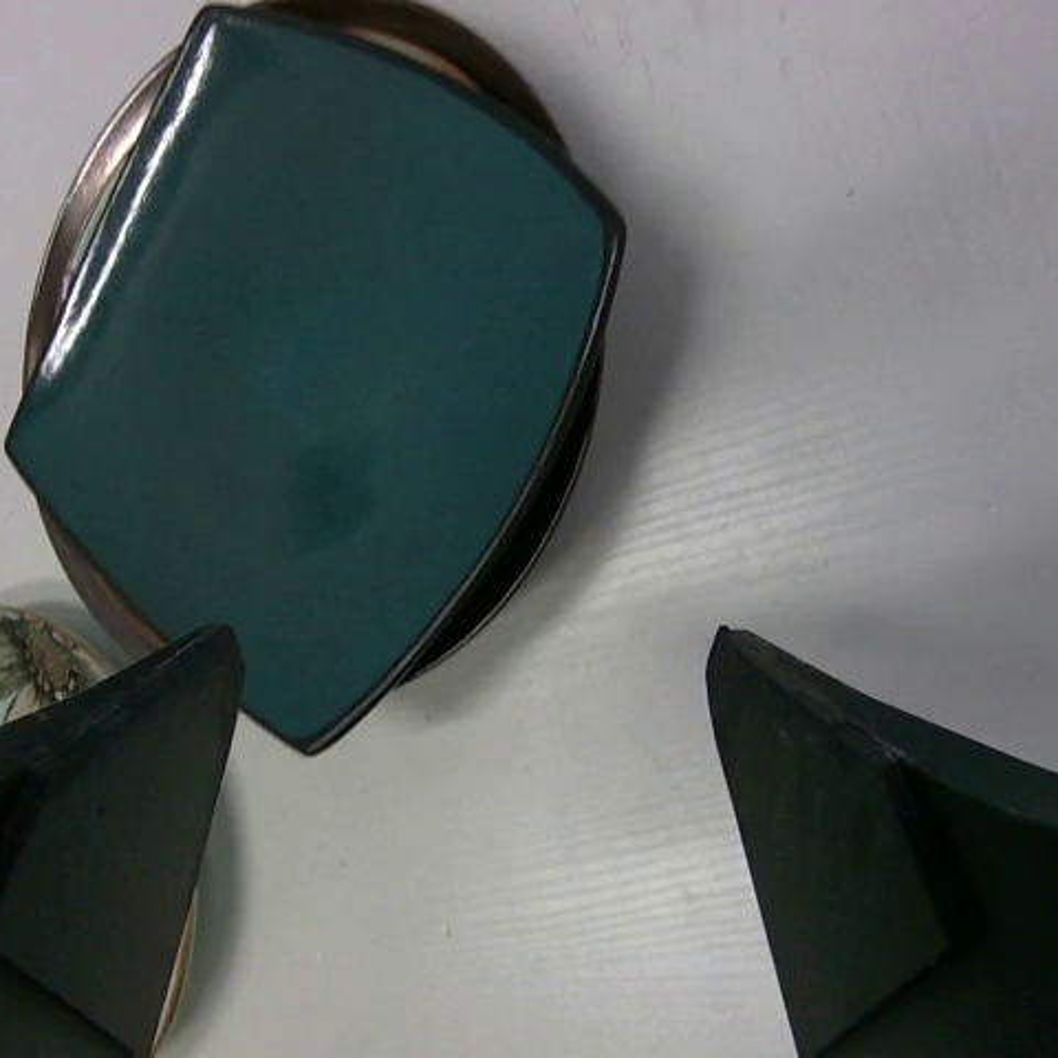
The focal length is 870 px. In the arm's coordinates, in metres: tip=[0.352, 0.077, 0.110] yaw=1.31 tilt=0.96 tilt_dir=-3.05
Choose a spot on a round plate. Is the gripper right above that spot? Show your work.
Round plate: at (444, 56)
Spot straight below the gripper: (642, 604)
Offset right in the image ≈ -0.045 m
Offset up in the image ≈ 0.152 m
Image right, in the arm's axes = (cos(yaw), sin(yaw)) = (cos(1.31), sin(1.31)) = (0.258, 0.966)
Image up, in the arm's axes = (-sin(yaw), cos(yaw)) = (-0.966, 0.258)
Move = offset right × image right + offset up × image up = -0.045 × (0.258, 0.966) + 0.152 × (-0.966, 0.258) = (-0.158, -0.004) m
Goal = tip + move = (0.352, 0.077) + (-0.158, -0.004) = (0.194, 0.073) m
Distance to move = √((-0.158)² + (-0.004)²) = 0.158 m
Lined up (within 0.02 m)? 0.158 ≥ 0.02, so no
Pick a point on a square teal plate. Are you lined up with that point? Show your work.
Square teal plate: at (303, 397)
Spot straight below the gripper: (642, 604)
Offset right in the image ≈ -0.091 m
Offset up in the image ≈ 0.061 m
Image right, in the arm's axes = (cos(yaw), sin(yaw)) = (cos(1.31), sin(1.31)) = (0.258, 0.966)
Image up, in the arm's axes = (-sin(yaw), cos(yaw)) = (-0.966, 0.258)
Move = offset right × image right + offset up × image up = -0.091 × (0.258, 0.966) + 0.061 × (-0.966, 0.258) = (-0.082, -0.072) m
Goal = tip + move = (0.352, 0.077) + (-0.082, -0.072) = (0.270, 0.005) m
Distance to move = √((-0.082)² + (-0.072)²) = 0.109 m
Lined up (within 0.02 m)? 0.109 ≥ 0.02, so no
